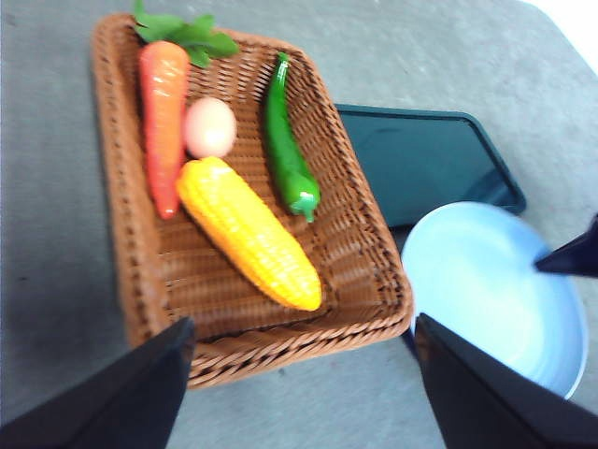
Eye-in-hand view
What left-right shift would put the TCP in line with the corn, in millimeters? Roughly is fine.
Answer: left 41mm
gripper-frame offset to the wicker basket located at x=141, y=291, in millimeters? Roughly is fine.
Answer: left 93mm, then down 47mm, then forward 105mm
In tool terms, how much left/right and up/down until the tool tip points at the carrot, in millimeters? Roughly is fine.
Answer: left 110mm, then up 35mm
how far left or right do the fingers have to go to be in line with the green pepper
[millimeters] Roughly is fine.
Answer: left 19mm
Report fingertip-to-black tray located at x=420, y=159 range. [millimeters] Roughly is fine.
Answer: 429mm
